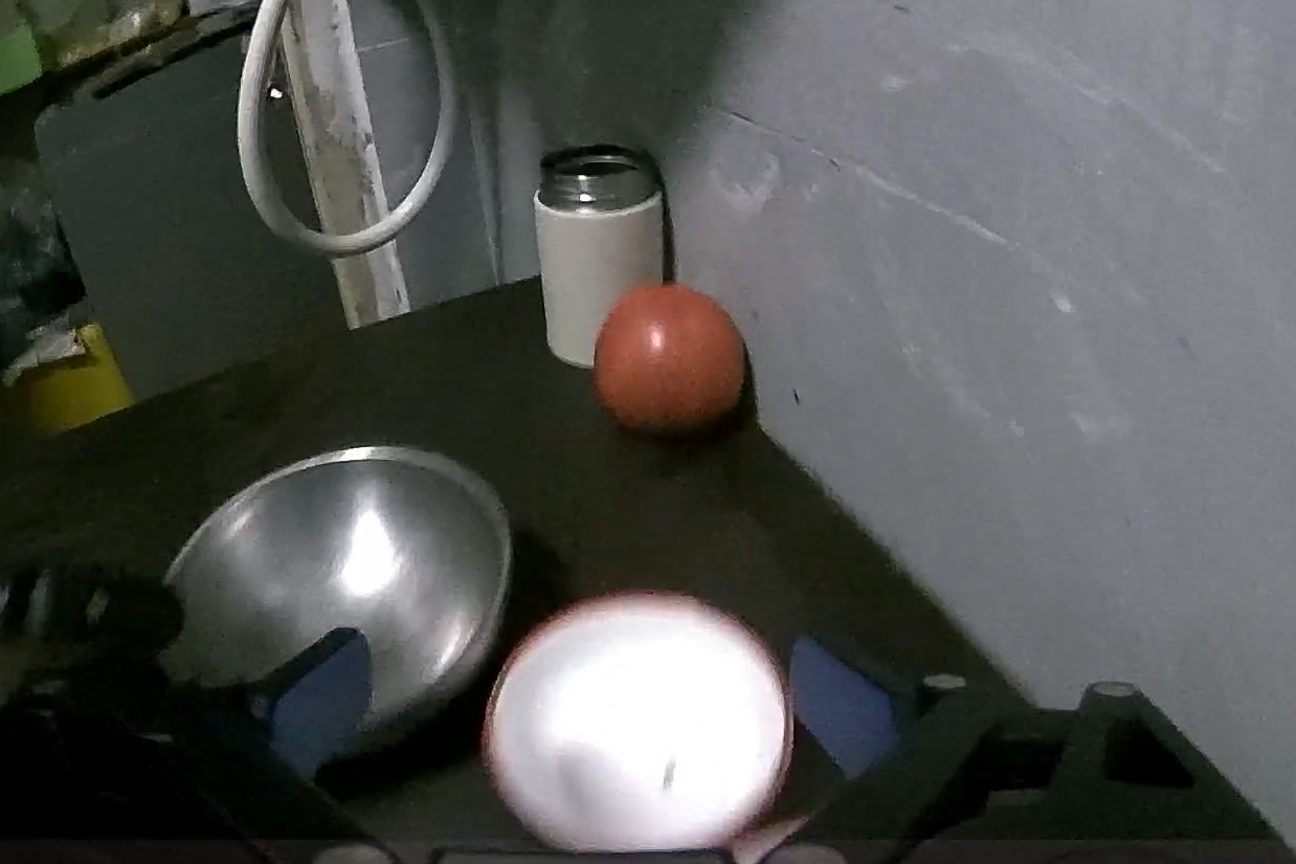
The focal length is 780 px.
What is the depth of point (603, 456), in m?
0.377
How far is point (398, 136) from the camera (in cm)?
65.9
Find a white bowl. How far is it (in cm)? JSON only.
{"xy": [640, 720], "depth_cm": 23.6}
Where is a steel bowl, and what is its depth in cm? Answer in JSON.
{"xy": [364, 562], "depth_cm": 29.9}
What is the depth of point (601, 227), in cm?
38.6
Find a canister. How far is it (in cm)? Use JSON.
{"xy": [597, 259], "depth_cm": 39.6}
